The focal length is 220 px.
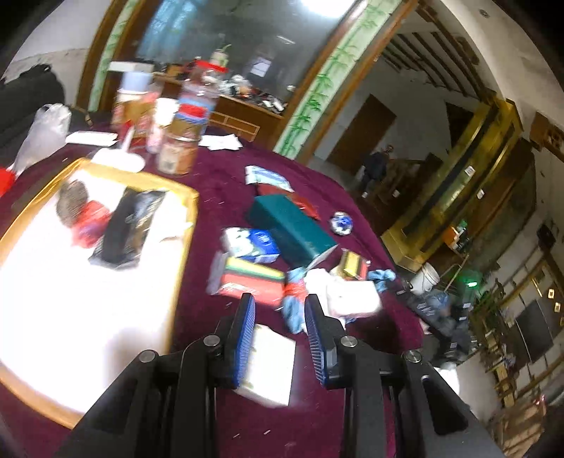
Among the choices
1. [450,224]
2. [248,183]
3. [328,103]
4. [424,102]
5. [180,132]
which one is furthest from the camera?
[424,102]

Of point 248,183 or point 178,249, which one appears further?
point 248,183

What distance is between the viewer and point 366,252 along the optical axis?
0.54 metres

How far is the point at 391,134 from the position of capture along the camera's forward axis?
4.21m

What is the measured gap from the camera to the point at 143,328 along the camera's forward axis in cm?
17.1

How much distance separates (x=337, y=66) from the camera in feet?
3.37

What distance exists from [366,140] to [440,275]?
361.5 cm

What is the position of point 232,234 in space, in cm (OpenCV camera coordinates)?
(-6.6, -1.2, 30.6)

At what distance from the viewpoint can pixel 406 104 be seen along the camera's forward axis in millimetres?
3650

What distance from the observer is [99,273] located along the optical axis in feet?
0.57

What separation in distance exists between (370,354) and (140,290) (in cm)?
22.5

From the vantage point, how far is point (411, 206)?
2076 millimetres

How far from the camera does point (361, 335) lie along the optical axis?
314mm

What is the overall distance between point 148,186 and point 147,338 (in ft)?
0.74

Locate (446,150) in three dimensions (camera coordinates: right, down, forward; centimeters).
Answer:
(410.9, -226.5, 375.5)

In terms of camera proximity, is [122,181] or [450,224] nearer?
[122,181]

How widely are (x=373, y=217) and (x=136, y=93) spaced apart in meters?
3.09
